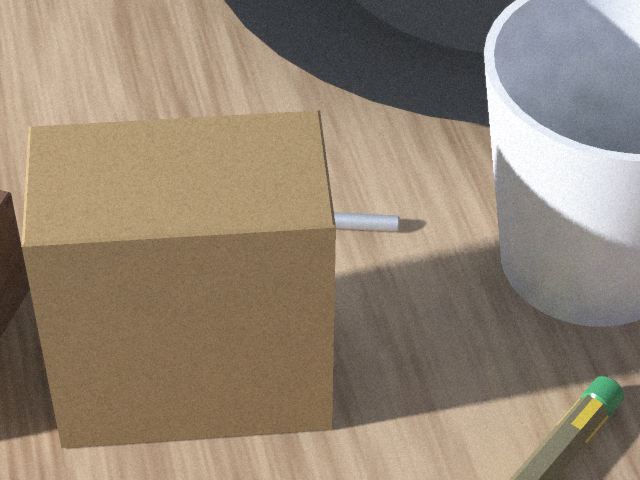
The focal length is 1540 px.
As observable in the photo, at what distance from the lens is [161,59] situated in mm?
596

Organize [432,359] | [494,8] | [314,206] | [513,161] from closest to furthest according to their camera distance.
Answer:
1. [314,206]
2. [513,161]
3. [432,359]
4. [494,8]

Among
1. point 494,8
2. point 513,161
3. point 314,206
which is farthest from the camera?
point 494,8

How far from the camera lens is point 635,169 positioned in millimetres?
436

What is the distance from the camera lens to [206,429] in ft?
1.539

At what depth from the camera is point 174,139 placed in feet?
1.415

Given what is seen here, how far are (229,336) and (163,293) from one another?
2.7 cm

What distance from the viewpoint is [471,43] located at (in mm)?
598

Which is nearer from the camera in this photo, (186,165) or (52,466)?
(186,165)

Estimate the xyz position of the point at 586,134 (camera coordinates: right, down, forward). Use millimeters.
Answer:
(91, -36, 525)

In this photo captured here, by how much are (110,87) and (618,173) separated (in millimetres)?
224

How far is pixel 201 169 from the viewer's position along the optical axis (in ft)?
1.388

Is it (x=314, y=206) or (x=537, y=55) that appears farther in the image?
(x=537, y=55)

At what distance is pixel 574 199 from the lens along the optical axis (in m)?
0.454

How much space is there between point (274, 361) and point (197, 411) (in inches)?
1.25

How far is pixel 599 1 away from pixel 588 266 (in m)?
0.087

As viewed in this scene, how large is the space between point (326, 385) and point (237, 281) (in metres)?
0.055

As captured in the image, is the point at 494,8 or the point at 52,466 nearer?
the point at 52,466

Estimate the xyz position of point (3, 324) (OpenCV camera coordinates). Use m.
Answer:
(-0.103, 0.027, 0.499)

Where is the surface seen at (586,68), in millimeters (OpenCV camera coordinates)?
(88, -57, 509)

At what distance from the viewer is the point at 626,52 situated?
1.655 ft

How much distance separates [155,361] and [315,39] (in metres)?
0.187

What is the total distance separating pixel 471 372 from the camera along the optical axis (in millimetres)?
491
